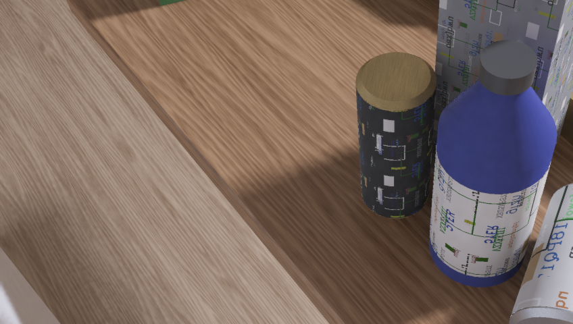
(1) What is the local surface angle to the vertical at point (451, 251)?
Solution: 0°
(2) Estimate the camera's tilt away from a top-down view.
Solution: 38°
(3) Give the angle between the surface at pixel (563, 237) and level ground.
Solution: 35°
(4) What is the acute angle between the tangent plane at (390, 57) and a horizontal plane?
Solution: 0°
